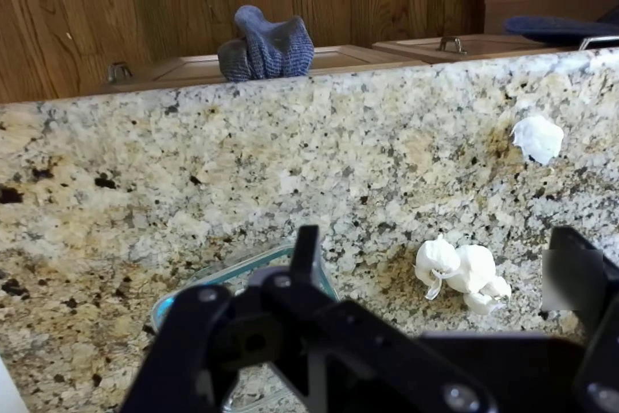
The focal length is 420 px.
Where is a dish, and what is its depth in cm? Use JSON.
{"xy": [234, 274], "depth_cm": 38.0}
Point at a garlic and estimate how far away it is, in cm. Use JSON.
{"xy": [472, 269], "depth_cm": 46.7}
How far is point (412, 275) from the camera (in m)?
0.500
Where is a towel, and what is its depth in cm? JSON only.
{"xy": [267, 45], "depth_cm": 47.9}
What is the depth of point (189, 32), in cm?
116.0
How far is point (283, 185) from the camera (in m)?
0.422
